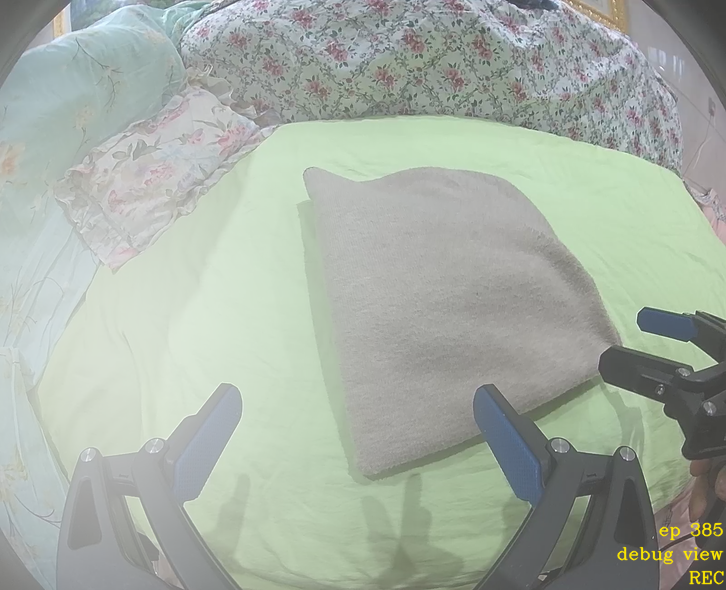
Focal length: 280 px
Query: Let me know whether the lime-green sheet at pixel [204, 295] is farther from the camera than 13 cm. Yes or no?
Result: yes
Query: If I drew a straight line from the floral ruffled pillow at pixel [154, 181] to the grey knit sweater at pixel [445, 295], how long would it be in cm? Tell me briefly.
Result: Straight line: 47.6 cm.
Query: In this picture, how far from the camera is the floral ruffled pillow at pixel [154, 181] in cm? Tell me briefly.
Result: That's 34.4 cm.
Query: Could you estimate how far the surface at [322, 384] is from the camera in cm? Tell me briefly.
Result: Depth: 20.8 cm.
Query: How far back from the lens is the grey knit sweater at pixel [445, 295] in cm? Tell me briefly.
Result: Roughly 18.5 cm from the viewpoint.
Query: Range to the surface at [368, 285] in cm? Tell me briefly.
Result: Close to 19.1 cm.
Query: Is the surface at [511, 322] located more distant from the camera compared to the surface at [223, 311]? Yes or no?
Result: no
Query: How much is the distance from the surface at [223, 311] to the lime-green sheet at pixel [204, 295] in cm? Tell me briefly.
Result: Just about 4.2 cm.
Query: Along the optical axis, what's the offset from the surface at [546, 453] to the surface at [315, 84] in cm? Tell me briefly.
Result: The surface at [315, 84] is 37.8 cm farther back.
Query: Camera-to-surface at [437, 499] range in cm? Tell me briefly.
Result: 14.7 cm or so.
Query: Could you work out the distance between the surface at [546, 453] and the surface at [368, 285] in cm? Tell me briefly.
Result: 15.0 cm or so.
